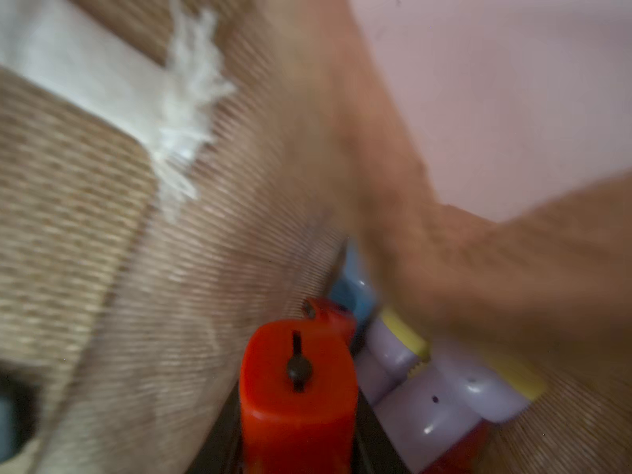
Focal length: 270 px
The z-distance from the camera to pixel x=76, y=199 is 5.7 centimeters.
Straight-line distance, pixel x=76, y=199 to pixel x=24, y=412: 5.2 centimeters.
Checking pixel x=24, y=412 against pixel x=158, y=363, the farther from the camera turns out to be pixel x=158, y=363.
Of pixel x=273, y=399 and pixel x=76, y=58, the more distant from the viewpoint is pixel x=273, y=399.
Pixel x=477, y=74 lies at roughly 24.4 centimeters from the camera.
From the viewpoint of this photo, pixel x=346, y=377 is 7.7 centimeters away.
Pixel x=158, y=363 lies at a distance from pixel x=346, y=377 of about 6.1 centimeters.
